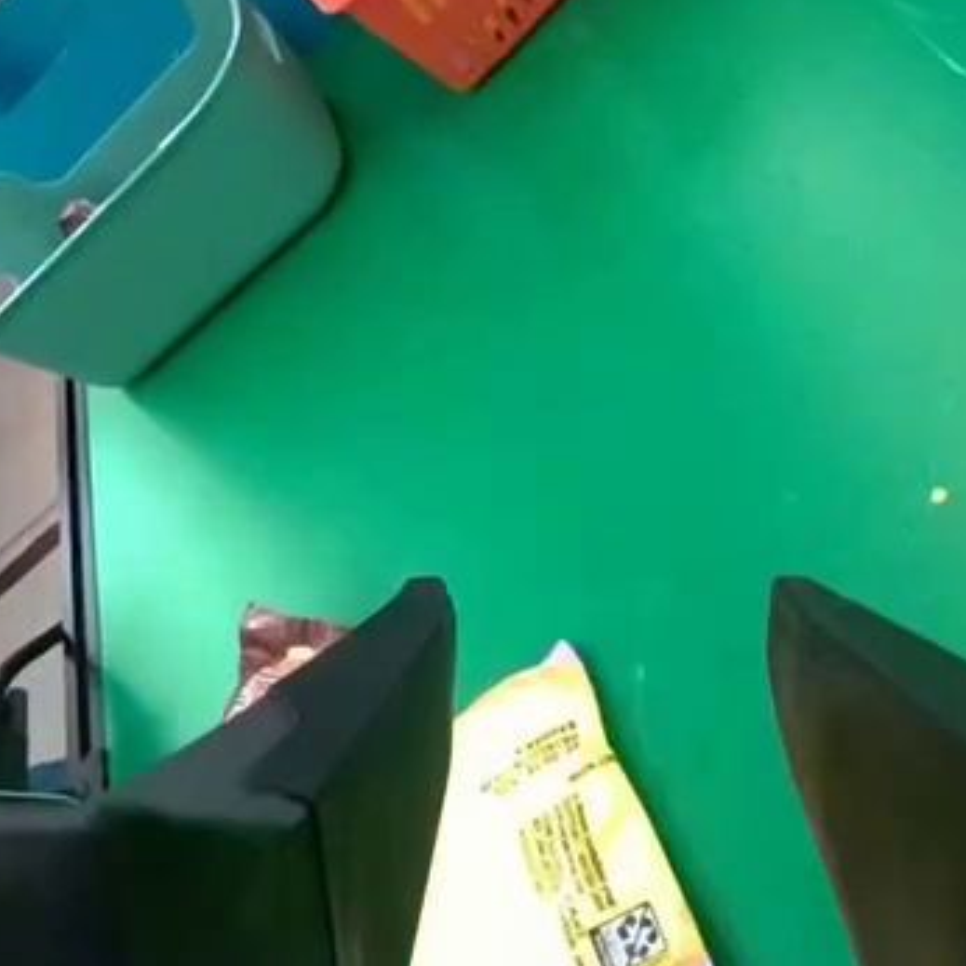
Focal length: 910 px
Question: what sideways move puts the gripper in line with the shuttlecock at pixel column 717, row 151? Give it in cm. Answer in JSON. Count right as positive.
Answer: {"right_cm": null}

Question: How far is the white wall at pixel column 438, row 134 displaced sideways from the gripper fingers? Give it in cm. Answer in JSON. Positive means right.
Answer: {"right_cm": null}

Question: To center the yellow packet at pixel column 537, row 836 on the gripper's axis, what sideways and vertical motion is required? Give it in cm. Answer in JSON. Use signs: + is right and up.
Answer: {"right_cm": -1.0, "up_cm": -7.6}

